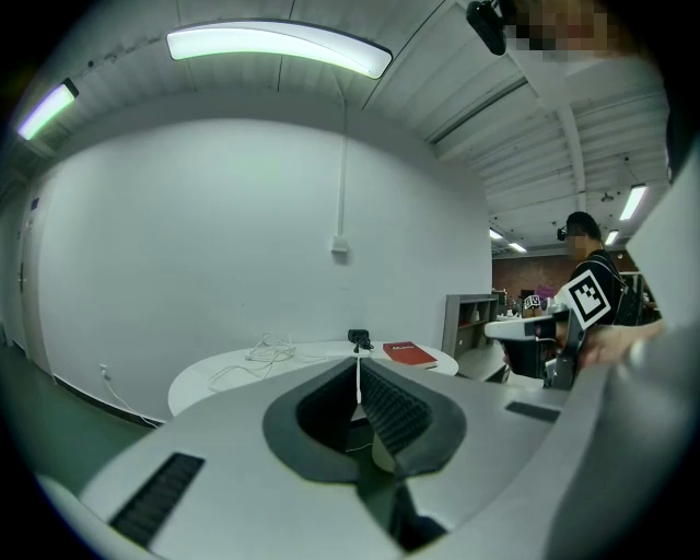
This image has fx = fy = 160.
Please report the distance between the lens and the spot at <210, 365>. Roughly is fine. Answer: 0.49 m.
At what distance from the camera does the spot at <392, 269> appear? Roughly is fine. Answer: 1.11 m.
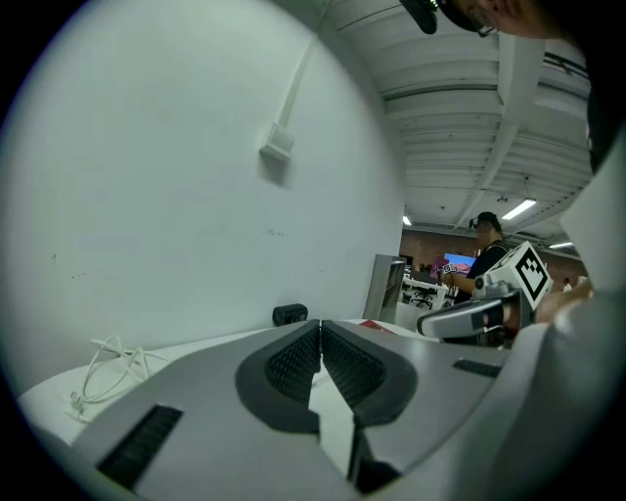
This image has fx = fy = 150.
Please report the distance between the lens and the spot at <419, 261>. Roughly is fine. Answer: 5.14 m.
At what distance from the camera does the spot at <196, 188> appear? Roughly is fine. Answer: 0.26 m.
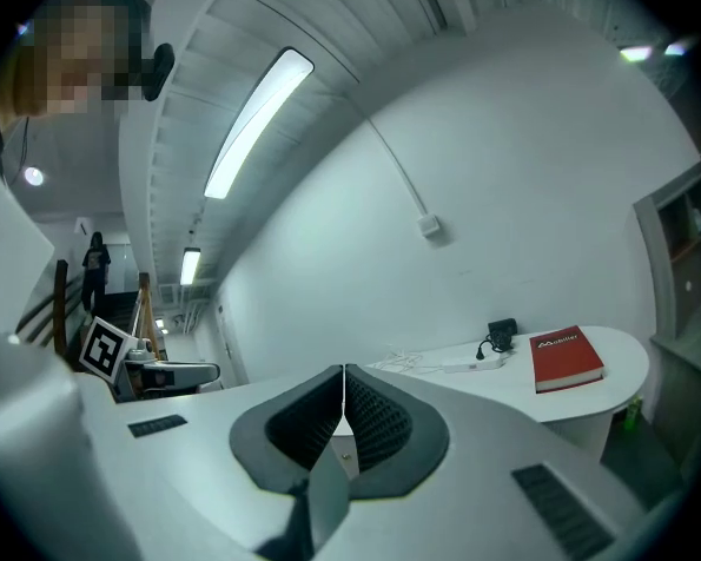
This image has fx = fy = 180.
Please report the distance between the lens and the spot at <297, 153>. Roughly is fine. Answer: 1.28 m.
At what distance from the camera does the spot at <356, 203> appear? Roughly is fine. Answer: 1.01 m.
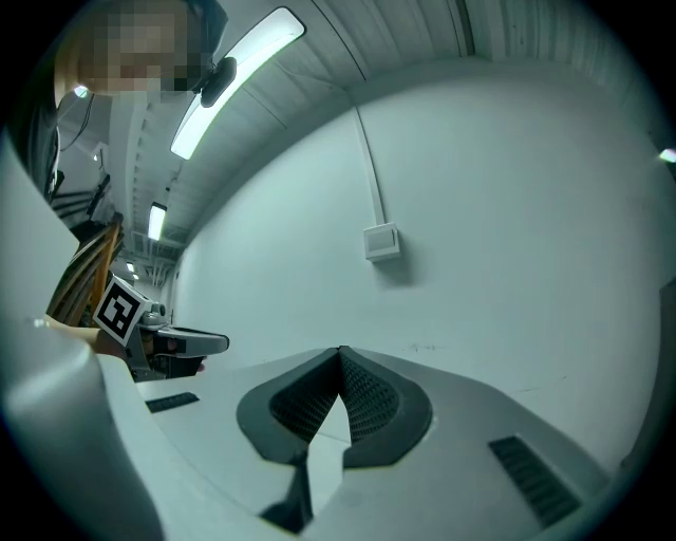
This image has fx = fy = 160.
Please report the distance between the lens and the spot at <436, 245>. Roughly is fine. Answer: 0.35 m.
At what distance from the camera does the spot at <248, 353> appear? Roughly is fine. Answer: 0.61 m.
